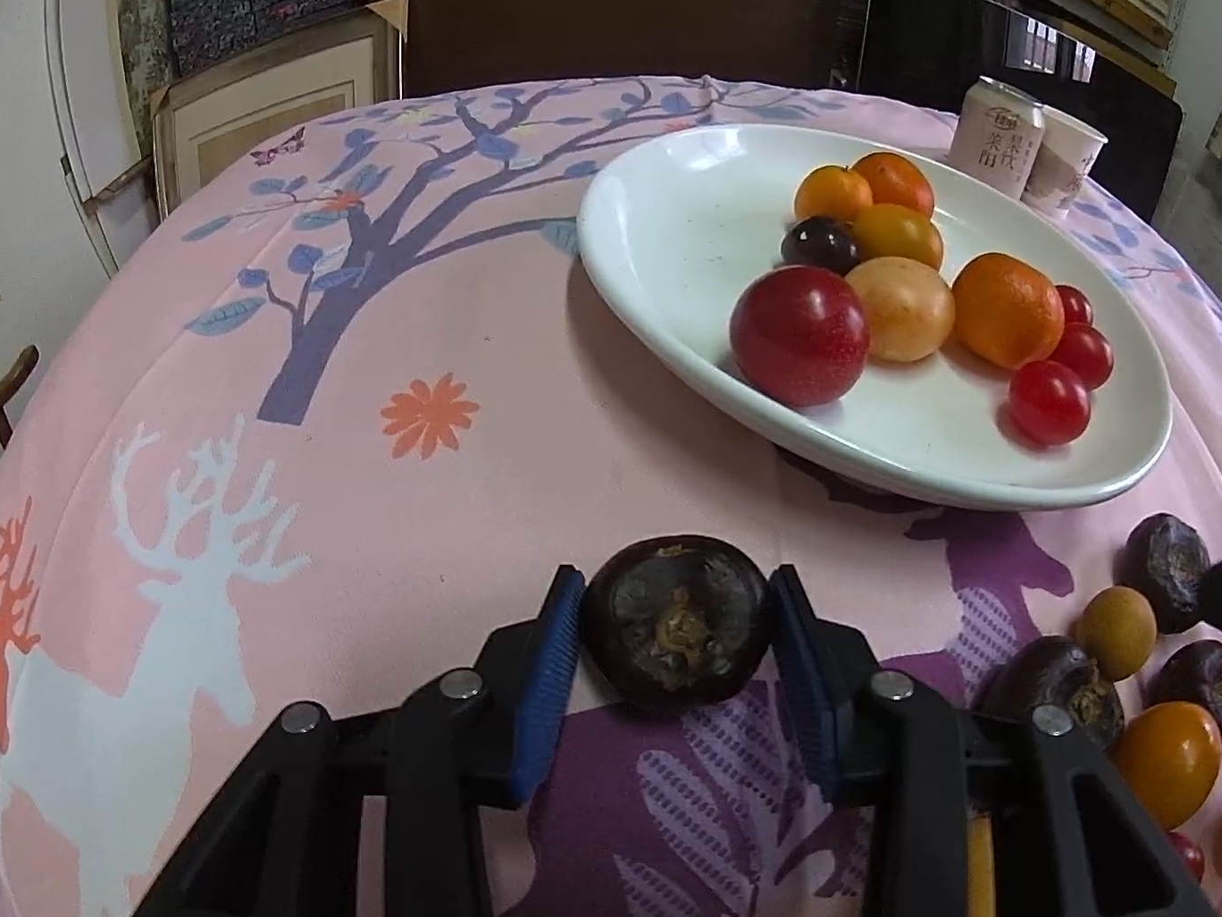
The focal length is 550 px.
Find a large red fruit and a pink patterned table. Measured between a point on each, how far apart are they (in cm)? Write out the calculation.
Large red fruit: at (797, 333), depth ≈ 14.0 cm
Pink patterned table: at (237, 410), depth ≈ 15.6 cm
Gap in the image plane ≈ 19.4 cm
Depth gap = 15.6 - 14.0 = 1.6 cm
Straight-line distance = √(gap in the image plane² + depth gap²) = √(19.4² + 1.6²) = 19.5 cm
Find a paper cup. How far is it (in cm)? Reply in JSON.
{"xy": [1064, 160], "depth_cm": 29.9}
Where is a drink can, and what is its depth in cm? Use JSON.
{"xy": [996, 135], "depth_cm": 29.1}
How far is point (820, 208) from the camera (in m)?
0.214
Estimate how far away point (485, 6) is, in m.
0.716
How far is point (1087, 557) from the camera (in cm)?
14.2
